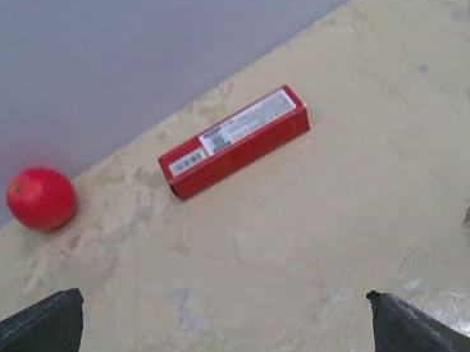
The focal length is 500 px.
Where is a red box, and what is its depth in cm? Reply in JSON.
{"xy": [272, 120], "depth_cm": 59.6}
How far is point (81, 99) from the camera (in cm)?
60.9
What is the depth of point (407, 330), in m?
0.116
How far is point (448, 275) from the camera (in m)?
0.498
